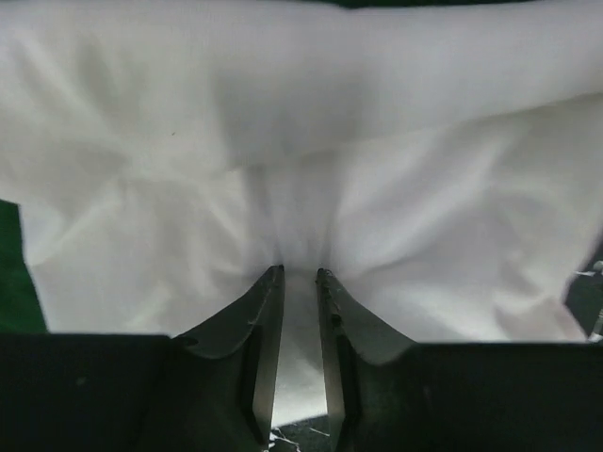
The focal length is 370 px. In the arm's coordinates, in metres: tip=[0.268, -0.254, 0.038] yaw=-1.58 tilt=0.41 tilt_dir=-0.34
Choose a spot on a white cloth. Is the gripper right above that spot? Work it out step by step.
White cloth: at (193, 145)
Going straight down, the gripper lands at: (298, 277)
Gap right in the picture ≈ -0.035 m
Gap up in the picture ≈ 0.055 m
Picture right, in the arm's axes = (cos(yaw), sin(yaw)) = (cos(-1.58), sin(-1.58)) = (-0.009, -1.000)
Picture up, in the arm's axes = (-sin(yaw), cos(yaw)) = (1.000, -0.009)
Move = gap right × picture right + gap up × picture up = -0.035 × (-0.009, -1.000) + 0.055 × (1.000, -0.009) = (0.055, 0.035) m
Goal = tip + move = (0.268, -0.254) + (0.055, 0.035) = (0.323, -0.219) m
Distance to move = √(0.055² + 0.035²) = 0.065 m
Lined up (within 0.02 m)? 0.065 ≥ 0.02, so no
